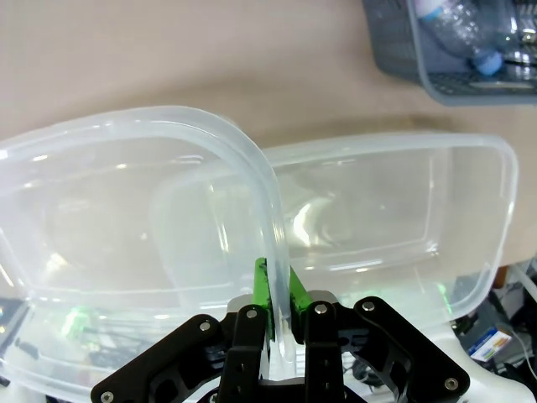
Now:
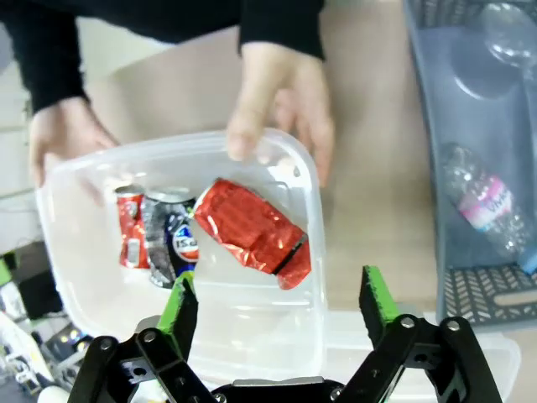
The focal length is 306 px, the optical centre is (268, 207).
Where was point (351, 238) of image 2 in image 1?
[267, 47]
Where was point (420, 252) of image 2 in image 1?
[358, 57]
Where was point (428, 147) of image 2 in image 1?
out of view
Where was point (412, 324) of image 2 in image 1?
on the gripper
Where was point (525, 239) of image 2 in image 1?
[478, 36]
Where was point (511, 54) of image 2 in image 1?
out of view
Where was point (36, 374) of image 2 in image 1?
out of view
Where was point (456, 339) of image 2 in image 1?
on the gripper
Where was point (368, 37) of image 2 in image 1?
out of view
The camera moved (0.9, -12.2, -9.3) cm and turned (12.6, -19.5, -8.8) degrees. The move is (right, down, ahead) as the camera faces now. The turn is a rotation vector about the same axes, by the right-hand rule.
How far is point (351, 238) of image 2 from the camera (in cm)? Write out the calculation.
Match in image 1: (267, 47)
Lens distortion: too large to triangulate
Depth ≈ 36.3 cm
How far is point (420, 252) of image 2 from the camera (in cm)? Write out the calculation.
Match in image 1: (358, 57)
Lens distortion: too large to triangulate
Depth ≈ 33.3 cm
